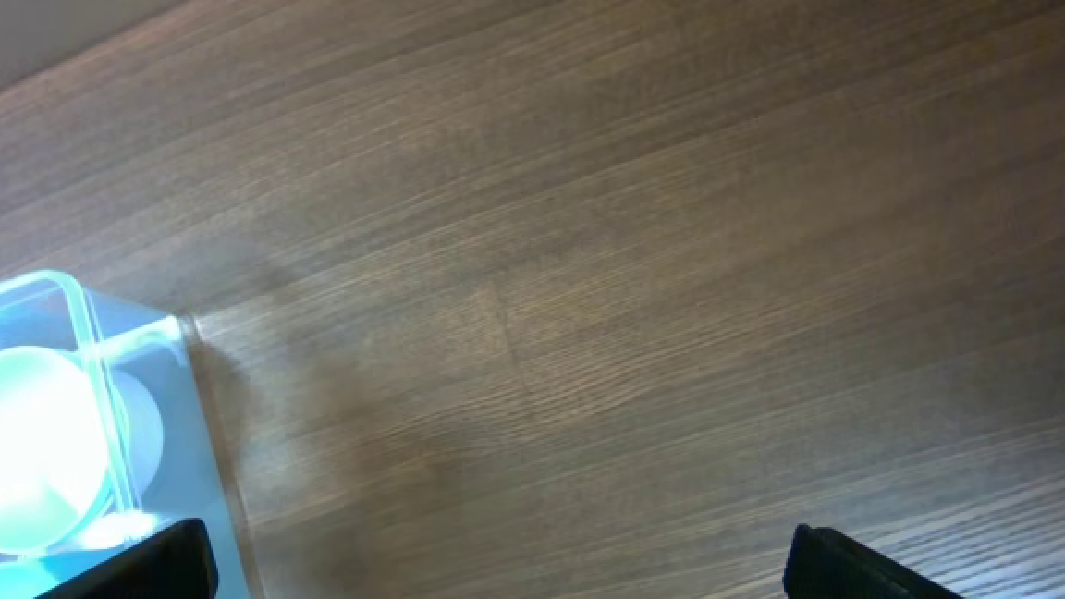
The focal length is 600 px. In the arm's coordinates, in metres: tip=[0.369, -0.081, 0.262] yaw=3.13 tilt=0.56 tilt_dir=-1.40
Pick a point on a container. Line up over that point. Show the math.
Container: at (71, 450)
Where the gripper would land: (570, 439)
Gap right in the image ≈ -0.327 m
Gap up in the image ≈ -0.010 m
Image right, in the arm's axes = (cos(yaw), sin(yaw)) = (cos(3.13), sin(3.13)) = (-1.000, 0.012)
Image up, in the arm's axes = (-sin(yaw), cos(yaw)) = (-0.012, -1.000)
Move = gap right × image right + gap up × image up = -0.327 × (-1.000, 0.012) + (-0.010) × (-0.012, -1.000) = (0.327, 0.006) m
Target = tip + move = (0.369, -0.081) + (0.327, 0.006) = (0.696, -0.075) m
Distance to move = √(0.327² + 0.006²) = 0.327 m
Already lined up (within 0.02 m)? 0.327 ≥ 0.02, so no
